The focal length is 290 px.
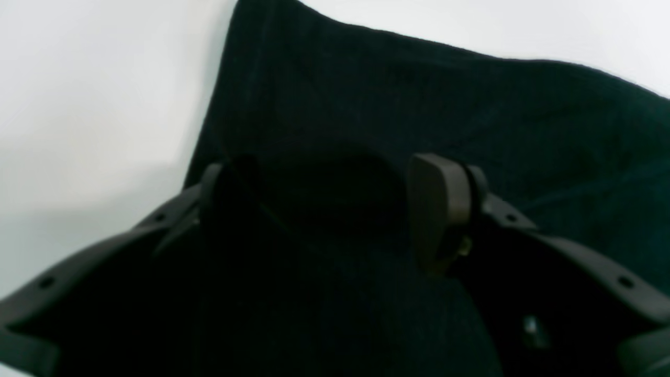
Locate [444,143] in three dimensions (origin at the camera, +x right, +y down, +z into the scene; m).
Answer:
(0.051, -0.024, 0.141)

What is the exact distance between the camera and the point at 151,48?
14.6 cm

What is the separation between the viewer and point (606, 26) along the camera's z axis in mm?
163

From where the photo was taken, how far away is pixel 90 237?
128 millimetres

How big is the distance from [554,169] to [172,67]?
0.659 feet

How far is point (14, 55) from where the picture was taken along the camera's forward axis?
0.14m

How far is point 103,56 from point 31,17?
49 mm

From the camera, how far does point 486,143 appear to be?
14.2cm

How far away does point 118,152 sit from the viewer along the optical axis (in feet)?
0.44

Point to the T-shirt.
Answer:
(419, 94)

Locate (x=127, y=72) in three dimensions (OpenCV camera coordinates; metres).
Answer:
(-0.108, -0.060, 0.143)

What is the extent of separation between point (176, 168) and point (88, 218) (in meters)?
0.04

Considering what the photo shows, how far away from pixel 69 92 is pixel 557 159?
247 mm

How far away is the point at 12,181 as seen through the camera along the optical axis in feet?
0.42

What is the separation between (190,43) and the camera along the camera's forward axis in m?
0.15
